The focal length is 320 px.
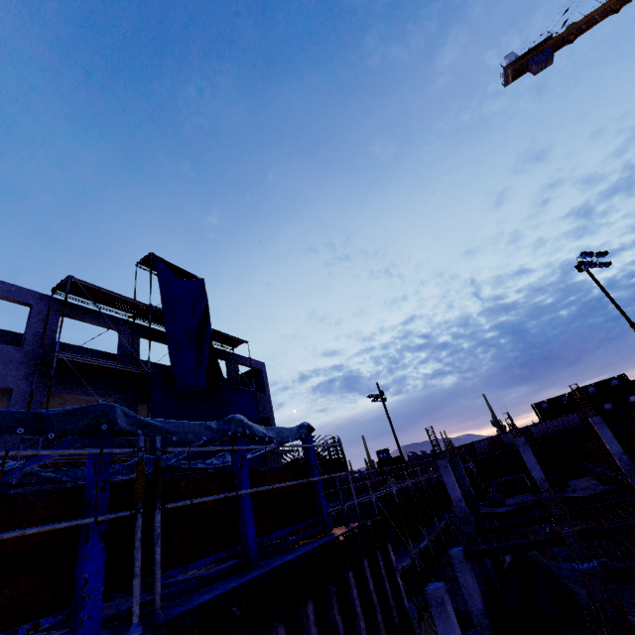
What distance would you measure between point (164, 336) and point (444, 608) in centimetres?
1887

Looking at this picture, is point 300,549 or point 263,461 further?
point 263,461

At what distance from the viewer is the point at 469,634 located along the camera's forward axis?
15.4m

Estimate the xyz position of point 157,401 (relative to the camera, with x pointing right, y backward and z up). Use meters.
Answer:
(-7.83, -15.52, -4.10)

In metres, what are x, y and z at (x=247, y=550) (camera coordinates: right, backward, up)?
(-0.84, -3.83, -2.81)

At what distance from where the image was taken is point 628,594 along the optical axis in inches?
704

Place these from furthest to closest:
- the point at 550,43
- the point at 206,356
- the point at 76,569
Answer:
1. the point at 550,43
2. the point at 206,356
3. the point at 76,569

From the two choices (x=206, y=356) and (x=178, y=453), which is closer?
(x=178, y=453)

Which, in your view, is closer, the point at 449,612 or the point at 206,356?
the point at 449,612

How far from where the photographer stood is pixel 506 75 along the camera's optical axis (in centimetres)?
4778

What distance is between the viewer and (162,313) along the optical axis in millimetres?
18812

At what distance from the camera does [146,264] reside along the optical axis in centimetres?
2061

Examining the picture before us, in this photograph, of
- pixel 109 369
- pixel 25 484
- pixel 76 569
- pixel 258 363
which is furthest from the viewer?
pixel 258 363

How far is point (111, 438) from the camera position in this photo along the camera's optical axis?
308 centimetres

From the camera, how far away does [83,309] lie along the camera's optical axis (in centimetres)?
1633

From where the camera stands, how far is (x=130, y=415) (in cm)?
329

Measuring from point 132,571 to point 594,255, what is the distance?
105ft

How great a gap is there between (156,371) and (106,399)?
241 centimetres

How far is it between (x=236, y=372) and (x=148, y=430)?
21196 mm

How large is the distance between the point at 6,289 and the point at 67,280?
218 centimetres

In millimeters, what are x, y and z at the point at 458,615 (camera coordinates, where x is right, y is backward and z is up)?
(7939, -17828, -16742)

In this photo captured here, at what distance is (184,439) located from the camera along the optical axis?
3715 mm

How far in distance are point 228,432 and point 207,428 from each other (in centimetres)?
30
